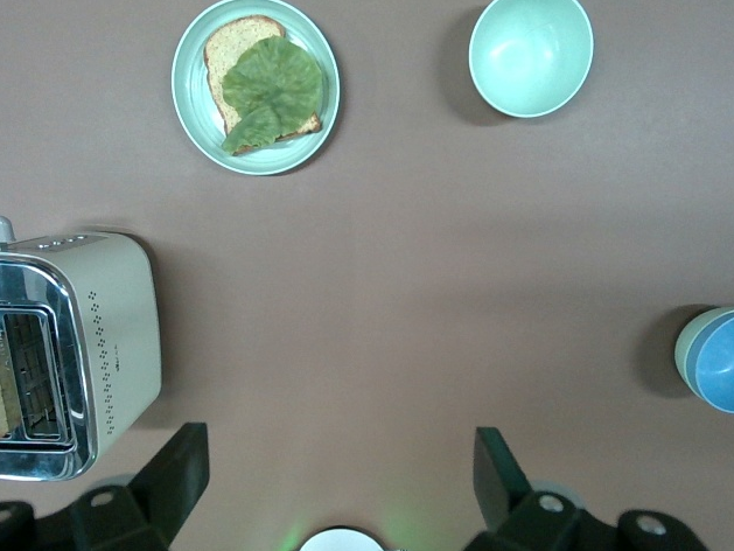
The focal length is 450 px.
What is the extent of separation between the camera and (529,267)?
0.598m

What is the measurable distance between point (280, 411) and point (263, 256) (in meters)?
0.230

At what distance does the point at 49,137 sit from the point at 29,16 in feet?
0.446

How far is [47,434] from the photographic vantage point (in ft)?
1.581

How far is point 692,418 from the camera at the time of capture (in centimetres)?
64.2

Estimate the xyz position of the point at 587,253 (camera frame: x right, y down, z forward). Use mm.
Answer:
(291, -28, 592)

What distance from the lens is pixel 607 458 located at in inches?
25.98

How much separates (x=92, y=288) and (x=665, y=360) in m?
0.729

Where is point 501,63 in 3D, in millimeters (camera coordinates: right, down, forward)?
(159, -250, 533)

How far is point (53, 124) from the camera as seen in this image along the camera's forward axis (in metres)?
0.571

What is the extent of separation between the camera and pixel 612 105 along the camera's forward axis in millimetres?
550

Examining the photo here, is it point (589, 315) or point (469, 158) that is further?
point (589, 315)

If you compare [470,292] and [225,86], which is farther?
[470,292]

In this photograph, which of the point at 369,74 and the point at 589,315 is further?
the point at 589,315

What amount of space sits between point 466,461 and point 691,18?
63.9 cm

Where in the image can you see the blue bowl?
[724, 364]

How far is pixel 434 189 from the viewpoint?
1.898 ft

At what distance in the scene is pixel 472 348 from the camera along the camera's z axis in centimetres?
62.6
